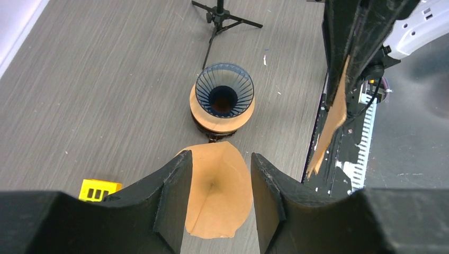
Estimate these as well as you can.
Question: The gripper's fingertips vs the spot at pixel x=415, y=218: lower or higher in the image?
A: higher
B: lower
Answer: A

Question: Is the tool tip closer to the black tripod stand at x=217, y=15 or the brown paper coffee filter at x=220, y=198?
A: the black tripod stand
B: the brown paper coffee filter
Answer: B

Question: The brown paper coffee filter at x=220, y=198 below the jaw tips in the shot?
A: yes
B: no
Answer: A

